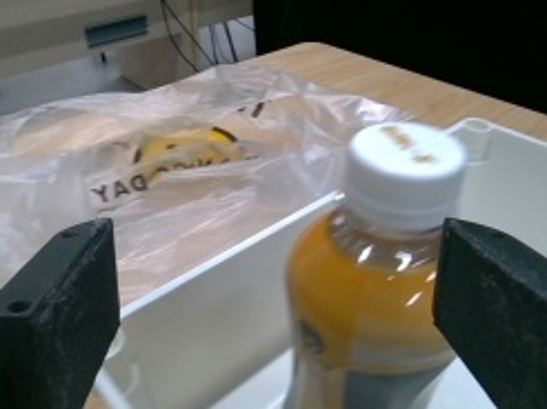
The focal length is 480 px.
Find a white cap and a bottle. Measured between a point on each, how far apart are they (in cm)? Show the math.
White cap: pixel (405, 170), depth ≈ 12.0 cm
Bottle: pixel (372, 350), depth ≈ 13.3 cm
Difference in the image plane ≈ 4.9 cm
Depth difference = 13.3 - 12.0 = 1.3 cm
Straight-line distance = √(difference in the image plane² + depth difference²) = √(4.9² + 1.3²) = 5.1 cm
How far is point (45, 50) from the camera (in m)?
1.407
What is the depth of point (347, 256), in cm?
13.5
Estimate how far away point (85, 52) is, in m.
1.486
